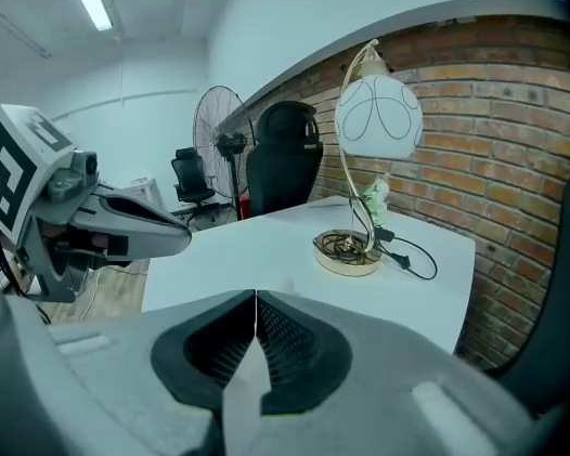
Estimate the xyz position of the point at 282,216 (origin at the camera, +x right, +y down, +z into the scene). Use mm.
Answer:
(-10, -44, 615)

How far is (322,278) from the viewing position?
329mm

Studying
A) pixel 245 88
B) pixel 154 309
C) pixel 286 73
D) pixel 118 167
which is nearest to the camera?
pixel 154 309

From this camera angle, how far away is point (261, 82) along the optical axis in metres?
0.894

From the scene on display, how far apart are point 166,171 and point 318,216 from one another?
270.4 centimetres

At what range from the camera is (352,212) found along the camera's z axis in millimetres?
615

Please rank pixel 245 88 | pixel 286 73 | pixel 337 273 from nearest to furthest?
pixel 337 273, pixel 286 73, pixel 245 88

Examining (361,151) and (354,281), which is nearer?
(361,151)

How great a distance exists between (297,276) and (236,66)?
5.948 ft

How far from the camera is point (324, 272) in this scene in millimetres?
346

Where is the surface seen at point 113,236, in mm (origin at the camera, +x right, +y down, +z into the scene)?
(-121, 10, 82)

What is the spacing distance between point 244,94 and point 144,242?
1558 mm

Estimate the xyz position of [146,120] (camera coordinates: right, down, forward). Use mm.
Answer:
(-2084, -1626, 1685)

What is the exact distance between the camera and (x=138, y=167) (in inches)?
74.25

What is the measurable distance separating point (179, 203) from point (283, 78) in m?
2.545

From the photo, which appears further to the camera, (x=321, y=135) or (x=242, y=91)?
(x=242, y=91)

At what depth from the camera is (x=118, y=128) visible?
1478 millimetres

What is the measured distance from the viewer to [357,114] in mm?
180

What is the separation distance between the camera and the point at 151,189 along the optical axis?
6.642 feet

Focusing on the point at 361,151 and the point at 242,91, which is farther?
the point at 242,91

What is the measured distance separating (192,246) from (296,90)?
42.42 inches

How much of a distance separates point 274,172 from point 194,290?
0.449 m

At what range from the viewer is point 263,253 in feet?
1.336
